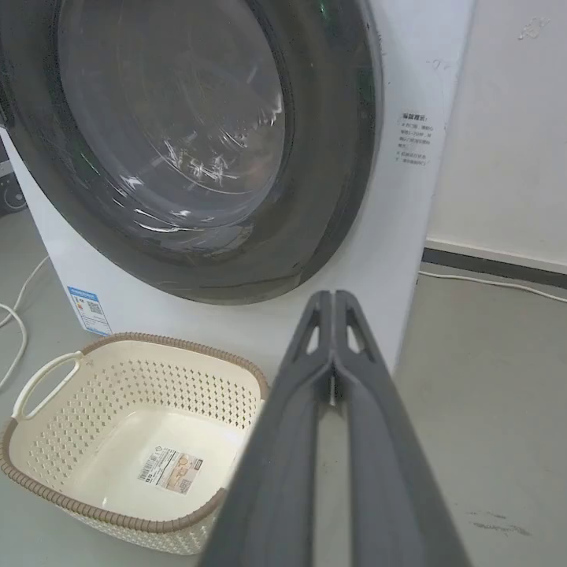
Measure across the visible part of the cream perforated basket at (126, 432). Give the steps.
Real span ≈ 25.7 cm
Opposite edges: (88, 523), (166, 338)
Span in pixels = sqrt((166 - 88)^2 + (523 - 338)^2) = 201 px
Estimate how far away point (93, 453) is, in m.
0.59
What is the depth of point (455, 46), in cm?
31.6
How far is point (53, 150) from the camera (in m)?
0.49
